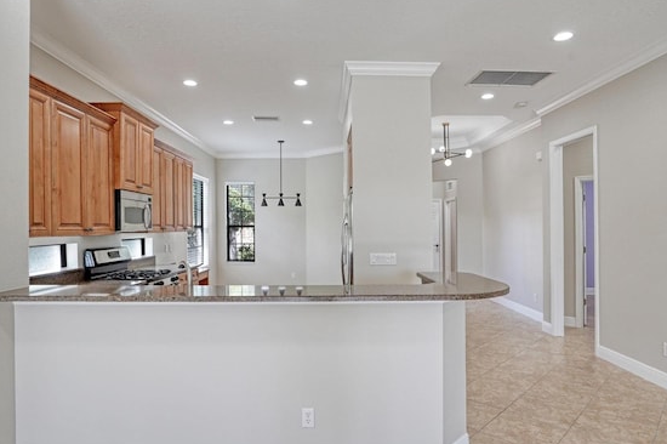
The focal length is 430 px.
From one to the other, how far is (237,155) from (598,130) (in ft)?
19.9

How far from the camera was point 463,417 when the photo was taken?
8.28 ft

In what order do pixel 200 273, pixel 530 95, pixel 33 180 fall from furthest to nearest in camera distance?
1. pixel 200 273
2. pixel 530 95
3. pixel 33 180

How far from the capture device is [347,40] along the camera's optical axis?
3.28 meters

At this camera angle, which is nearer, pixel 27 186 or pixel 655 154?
pixel 27 186

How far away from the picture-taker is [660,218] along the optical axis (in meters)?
3.63

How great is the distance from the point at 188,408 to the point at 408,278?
83.6 inches

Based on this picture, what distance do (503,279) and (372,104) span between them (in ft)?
15.6

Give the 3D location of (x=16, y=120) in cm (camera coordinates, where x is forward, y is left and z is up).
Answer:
(225, 167, 53)

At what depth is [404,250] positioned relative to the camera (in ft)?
12.4

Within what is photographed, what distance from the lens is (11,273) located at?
223 centimetres

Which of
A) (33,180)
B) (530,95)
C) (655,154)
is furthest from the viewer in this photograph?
(530,95)

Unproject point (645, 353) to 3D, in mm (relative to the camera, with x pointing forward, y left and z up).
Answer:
(3818, -2745, -1157)

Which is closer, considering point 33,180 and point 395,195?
point 33,180

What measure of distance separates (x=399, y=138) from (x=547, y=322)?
3.37 metres

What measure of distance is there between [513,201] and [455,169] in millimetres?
1586

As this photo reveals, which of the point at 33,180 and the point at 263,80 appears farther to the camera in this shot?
the point at 263,80

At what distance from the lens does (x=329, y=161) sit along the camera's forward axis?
8.12 m

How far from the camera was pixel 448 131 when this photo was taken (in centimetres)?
735

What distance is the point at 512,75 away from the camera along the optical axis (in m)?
4.11

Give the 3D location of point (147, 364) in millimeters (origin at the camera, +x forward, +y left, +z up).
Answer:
(2293, 998, -763)

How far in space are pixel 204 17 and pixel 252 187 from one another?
18.4 ft

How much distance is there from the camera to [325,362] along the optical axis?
2.31 m
